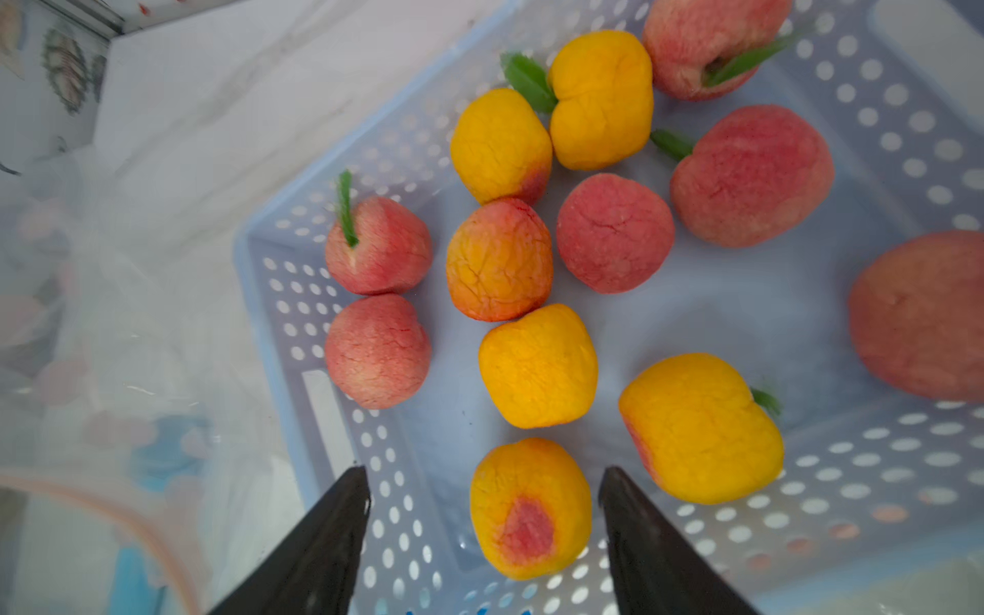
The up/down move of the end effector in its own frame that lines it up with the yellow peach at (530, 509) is 7.0 cm down.
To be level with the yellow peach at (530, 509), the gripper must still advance 4.1 cm.
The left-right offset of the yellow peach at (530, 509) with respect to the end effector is 2.3 cm to the right.
